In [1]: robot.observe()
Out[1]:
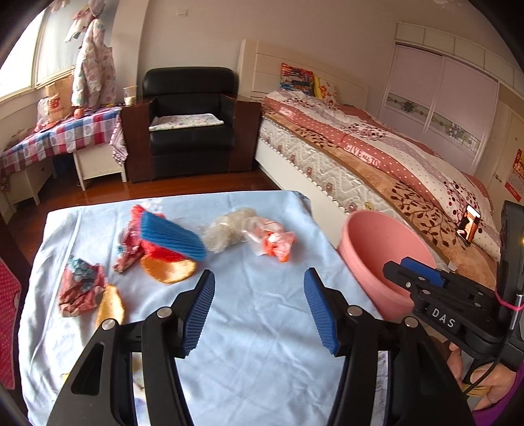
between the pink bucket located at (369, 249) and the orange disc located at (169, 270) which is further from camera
pink bucket
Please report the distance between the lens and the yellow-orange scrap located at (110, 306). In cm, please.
17.4
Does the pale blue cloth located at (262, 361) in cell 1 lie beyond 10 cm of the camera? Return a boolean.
True
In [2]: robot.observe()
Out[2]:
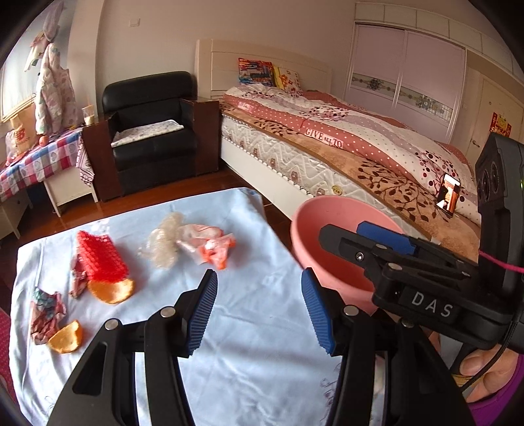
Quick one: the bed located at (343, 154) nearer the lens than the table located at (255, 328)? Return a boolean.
False
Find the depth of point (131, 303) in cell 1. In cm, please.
19.6
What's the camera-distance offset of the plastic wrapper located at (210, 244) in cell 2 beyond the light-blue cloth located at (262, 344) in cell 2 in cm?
6.4
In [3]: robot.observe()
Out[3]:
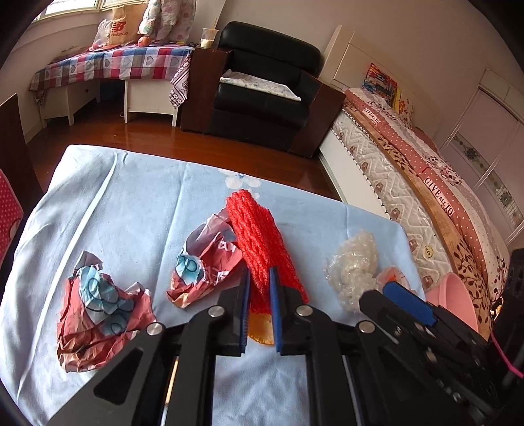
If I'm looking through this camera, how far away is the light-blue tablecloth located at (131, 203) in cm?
16.9
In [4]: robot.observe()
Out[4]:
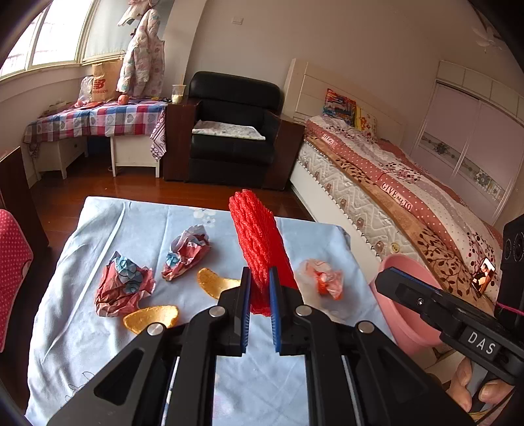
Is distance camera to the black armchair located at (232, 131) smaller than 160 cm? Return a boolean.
True
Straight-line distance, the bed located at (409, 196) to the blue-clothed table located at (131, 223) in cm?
90.0
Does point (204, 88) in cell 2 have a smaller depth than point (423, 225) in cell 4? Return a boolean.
False
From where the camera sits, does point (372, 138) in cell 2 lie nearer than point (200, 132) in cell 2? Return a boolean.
True
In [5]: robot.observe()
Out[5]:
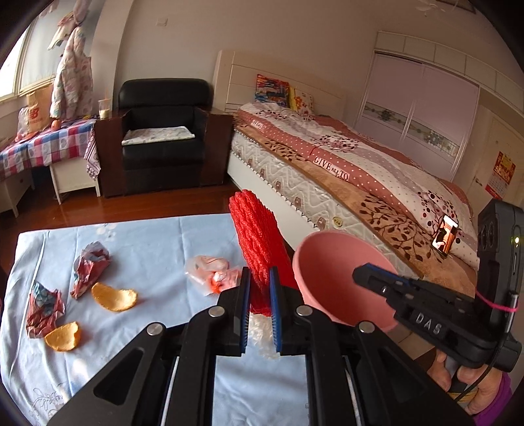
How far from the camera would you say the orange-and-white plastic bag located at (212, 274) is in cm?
25.9
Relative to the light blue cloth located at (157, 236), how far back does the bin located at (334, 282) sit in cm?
12.2
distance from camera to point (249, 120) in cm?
122.9
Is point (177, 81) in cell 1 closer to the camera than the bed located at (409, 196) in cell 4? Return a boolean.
False
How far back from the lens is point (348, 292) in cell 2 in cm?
21.1
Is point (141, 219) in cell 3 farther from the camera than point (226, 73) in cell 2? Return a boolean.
False
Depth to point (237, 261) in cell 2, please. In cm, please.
27.7
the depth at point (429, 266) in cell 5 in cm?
41.4
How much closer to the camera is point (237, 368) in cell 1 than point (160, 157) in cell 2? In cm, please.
94.8
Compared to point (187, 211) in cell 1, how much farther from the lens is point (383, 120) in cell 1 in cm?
211.1
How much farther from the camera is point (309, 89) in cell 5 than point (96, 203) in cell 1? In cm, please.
90.3
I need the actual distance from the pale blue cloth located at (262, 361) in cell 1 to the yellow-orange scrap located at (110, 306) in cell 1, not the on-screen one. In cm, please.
18.6
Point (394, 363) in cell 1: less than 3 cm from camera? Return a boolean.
False
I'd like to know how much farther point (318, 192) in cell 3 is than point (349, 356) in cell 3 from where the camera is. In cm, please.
109.6
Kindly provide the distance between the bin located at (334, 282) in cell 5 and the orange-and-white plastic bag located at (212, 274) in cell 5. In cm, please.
30.4
